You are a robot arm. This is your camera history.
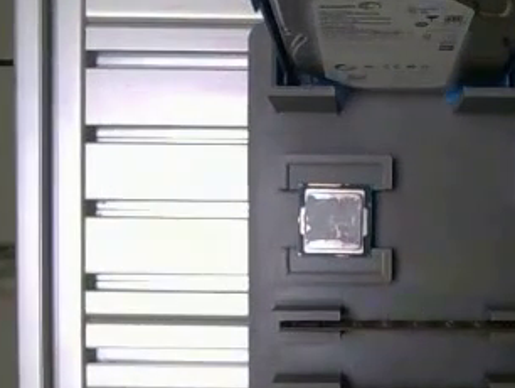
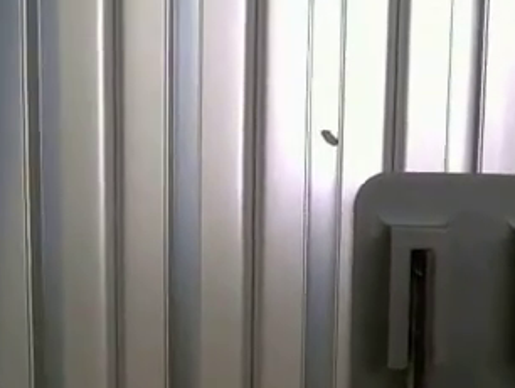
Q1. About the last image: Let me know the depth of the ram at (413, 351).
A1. approx. 18 centimetres

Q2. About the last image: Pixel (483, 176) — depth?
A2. approx. 18 centimetres

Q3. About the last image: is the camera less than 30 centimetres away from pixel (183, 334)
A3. yes

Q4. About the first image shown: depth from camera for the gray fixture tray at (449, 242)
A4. approx. 34 centimetres

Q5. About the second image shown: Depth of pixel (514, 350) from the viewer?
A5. approx. 17 centimetres

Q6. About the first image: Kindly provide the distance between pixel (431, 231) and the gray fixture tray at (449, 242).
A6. approx. 1 centimetre

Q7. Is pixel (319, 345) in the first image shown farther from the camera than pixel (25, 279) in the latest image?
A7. yes

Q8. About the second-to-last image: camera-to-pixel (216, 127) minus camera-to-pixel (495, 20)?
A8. approx. 12 centimetres

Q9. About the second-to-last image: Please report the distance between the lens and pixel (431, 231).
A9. approx. 34 centimetres

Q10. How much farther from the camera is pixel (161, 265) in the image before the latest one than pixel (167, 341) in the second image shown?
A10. 17 centimetres

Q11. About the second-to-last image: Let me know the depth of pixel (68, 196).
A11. approx. 37 centimetres

